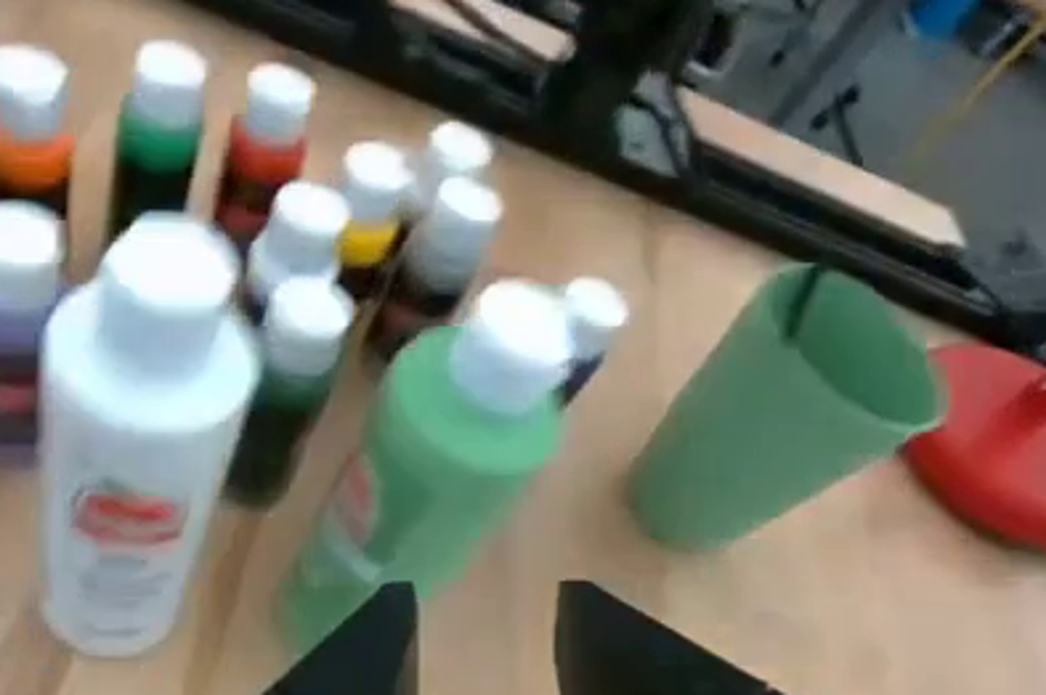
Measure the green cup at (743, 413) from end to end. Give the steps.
Actual size ≈ 12.9 cm
Opposite edges: (631, 478), (900, 323)
Size in pixels = √((900 - 631)² + (478 - 323)²) = 310 px
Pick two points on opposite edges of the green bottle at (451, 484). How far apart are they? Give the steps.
Actual size ≈ 4.3 cm
Opposite edges: (362, 440), (505, 511)
Size in pixels = √((505 - 362)² + (511 - 440)²) = 160 px
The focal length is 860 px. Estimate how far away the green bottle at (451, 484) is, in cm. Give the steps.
Depth = focal length · actual size / size in pixels = 860 · 4.3 / 160 = 23.1 cm
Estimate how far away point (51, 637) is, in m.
0.29
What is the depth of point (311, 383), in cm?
28.8
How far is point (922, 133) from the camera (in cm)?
304.0
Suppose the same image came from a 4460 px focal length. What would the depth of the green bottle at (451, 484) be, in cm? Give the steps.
Depth = focal length · actual size / size in pixels = 4460 · 4.3 / 160 = 119.9 cm
